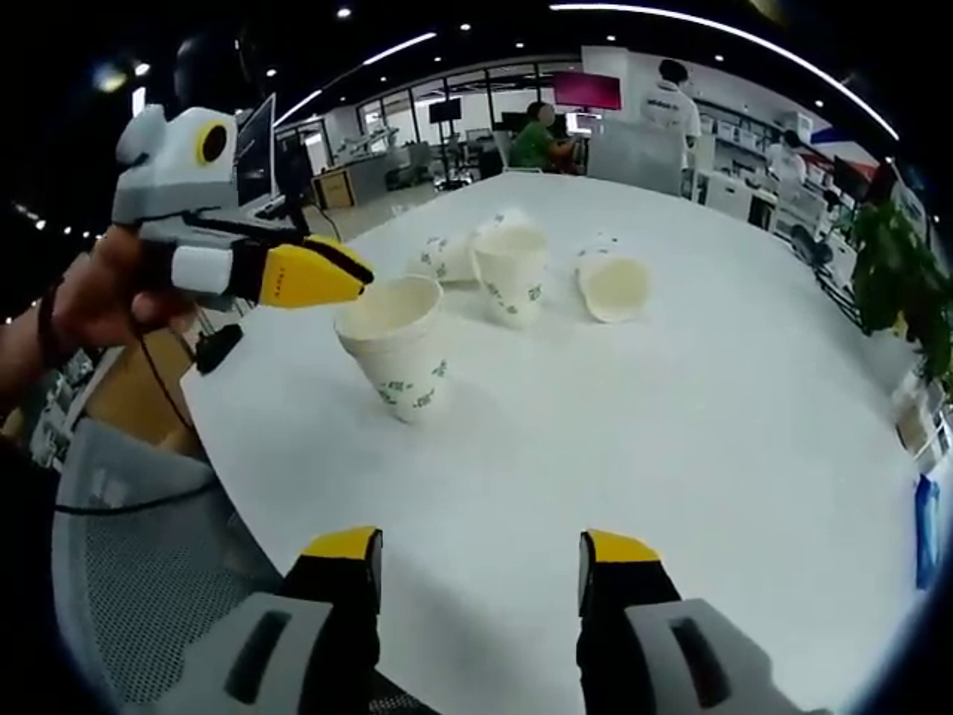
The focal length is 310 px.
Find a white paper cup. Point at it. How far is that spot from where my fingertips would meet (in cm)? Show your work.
Where the fingertips would meet: pixel (504, 506), depth ≈ 12.8 cm
White paper cup: pixel (398, 361), depth ≈ 19.0 cm
Ahead = object depth - fingertip depth = 19.0 - 12.8 = 6.2 cm
Right of the fingertips ≈ -6.2 cm
Down from the fingertips ≈ -6.6 cm
Distance = √(ahead² + right² + down²) = √(6.2² + (-6.2)² + (-6.6)²) = 11.0 cm
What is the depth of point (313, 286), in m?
0.14
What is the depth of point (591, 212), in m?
0.58
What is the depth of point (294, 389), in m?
0.29
